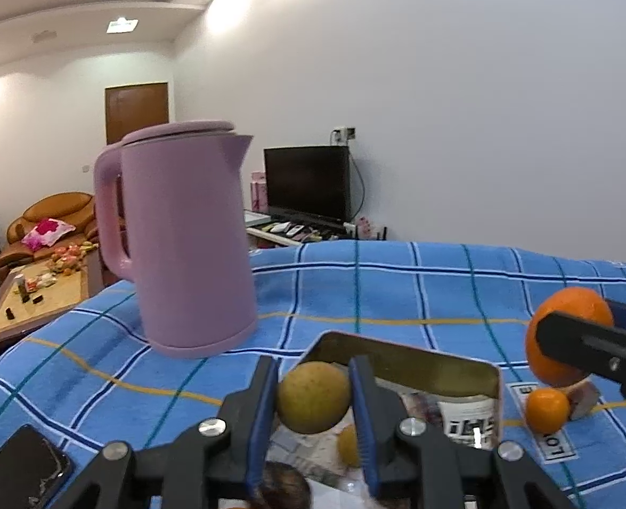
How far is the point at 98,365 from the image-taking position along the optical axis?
0.265m

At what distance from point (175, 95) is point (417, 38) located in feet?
11.319

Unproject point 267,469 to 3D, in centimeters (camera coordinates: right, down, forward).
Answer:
(-2.5, 11.6, 14.8)

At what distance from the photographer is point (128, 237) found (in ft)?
0.947

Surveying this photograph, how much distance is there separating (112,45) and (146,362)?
15.160ft

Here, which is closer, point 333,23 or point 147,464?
point 147,464

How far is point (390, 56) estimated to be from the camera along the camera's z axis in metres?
1.497

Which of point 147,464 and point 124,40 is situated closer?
point 147,464

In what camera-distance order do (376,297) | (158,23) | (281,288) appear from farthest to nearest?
1. (158,23)
2. (281,288)
3. (376,297)

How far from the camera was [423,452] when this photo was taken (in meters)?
0.063

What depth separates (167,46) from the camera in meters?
3.477

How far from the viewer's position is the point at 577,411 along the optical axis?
0.177 metres

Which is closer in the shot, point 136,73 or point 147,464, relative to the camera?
point 147,464

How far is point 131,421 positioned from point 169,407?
36mm

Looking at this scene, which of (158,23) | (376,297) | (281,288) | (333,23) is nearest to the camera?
(376,297)

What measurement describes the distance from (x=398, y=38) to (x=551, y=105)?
863 mm

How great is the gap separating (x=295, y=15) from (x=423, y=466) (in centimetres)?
255.7

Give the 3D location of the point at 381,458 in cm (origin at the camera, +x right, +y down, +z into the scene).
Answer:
(1.7, 4.9, 6.6)

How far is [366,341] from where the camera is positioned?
9.97 inches

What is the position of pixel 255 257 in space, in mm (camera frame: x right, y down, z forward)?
(-81, 3, 461)

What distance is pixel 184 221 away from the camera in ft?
0.898

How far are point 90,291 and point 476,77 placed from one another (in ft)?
6.698

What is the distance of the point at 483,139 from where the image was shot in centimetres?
127.5
